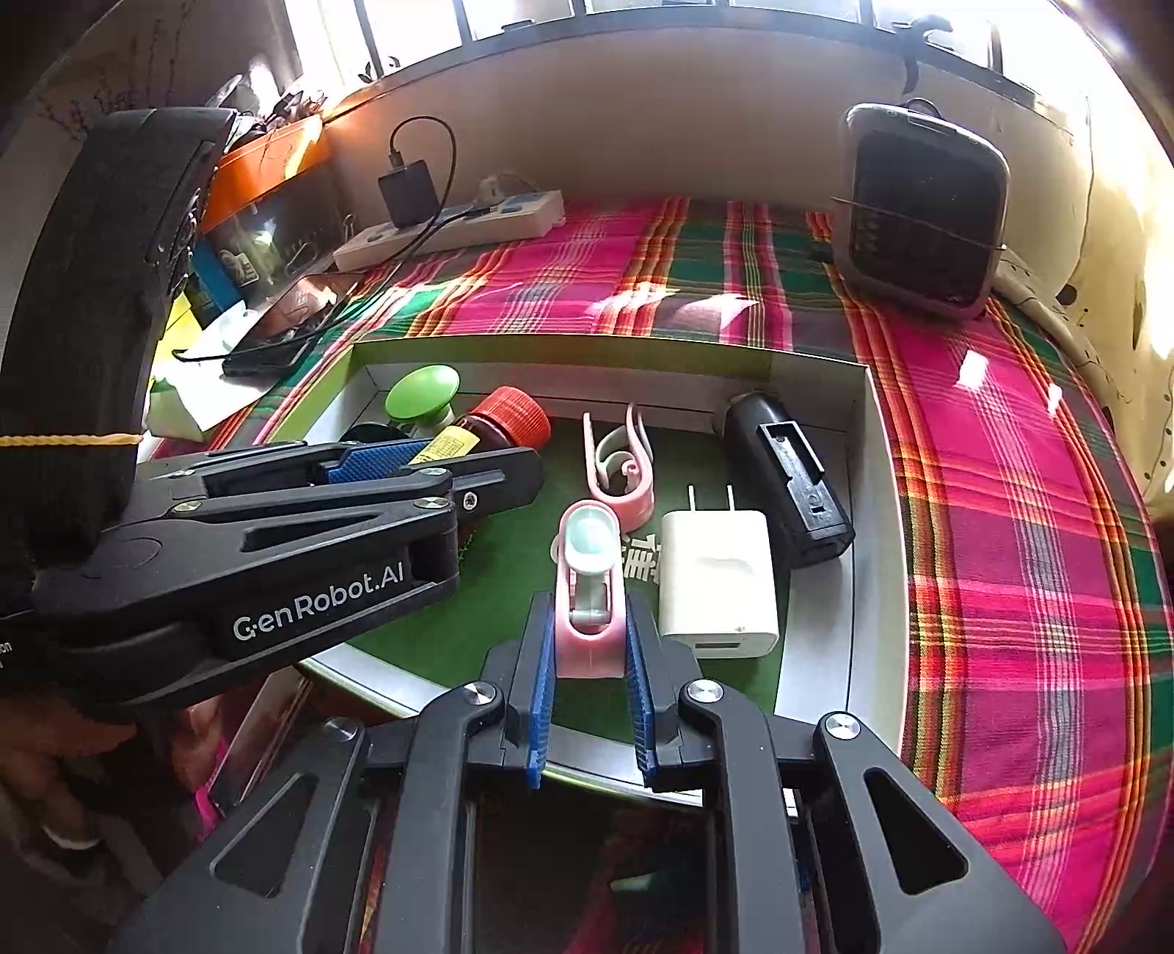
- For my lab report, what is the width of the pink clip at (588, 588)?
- Approx. 0.7 in
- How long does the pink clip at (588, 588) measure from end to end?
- Approx. 2.0 in
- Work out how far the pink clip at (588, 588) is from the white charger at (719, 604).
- Approx. 1.4 in
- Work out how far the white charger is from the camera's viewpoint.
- Approx. 4.4 in
